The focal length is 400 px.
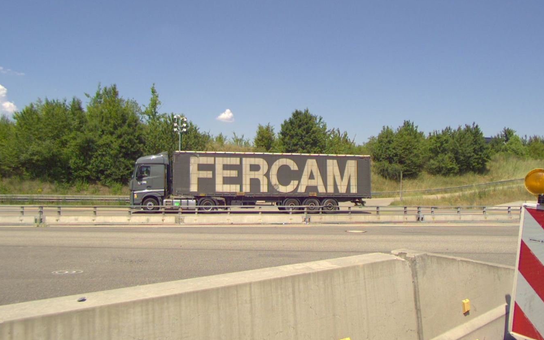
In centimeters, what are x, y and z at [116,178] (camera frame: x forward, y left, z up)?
(3846, 1520, -80)

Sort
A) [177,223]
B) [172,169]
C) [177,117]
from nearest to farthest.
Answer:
[177,223]
[172,169]
[177,117]

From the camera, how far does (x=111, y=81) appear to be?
137 feet

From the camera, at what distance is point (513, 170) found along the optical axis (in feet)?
229

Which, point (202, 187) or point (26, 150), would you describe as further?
point (26, 150)

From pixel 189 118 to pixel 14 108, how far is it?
60.4 ft

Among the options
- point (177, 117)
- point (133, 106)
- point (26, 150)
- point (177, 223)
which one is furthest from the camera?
point (133, 106)

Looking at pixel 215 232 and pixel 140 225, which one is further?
pixel 140 225

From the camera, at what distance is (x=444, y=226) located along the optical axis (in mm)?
15835

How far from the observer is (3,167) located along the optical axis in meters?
37.1

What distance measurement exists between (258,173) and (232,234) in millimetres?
14737

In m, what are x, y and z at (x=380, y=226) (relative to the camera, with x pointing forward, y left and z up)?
(15.63, -4.15, -2.10)

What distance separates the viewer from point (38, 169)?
37.1 m

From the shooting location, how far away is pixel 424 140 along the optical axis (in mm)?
61365

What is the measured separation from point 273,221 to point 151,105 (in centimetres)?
3951

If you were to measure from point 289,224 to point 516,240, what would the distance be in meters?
13.4

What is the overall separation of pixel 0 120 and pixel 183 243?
4227cm

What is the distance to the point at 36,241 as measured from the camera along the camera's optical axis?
31.1ft

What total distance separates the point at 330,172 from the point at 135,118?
22450 millimetres

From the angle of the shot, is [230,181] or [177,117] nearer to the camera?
[230,181]

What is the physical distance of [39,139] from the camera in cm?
3687

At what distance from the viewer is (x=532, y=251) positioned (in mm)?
3359

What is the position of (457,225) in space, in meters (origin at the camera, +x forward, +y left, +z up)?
(16.10, -7.22, -2.11)
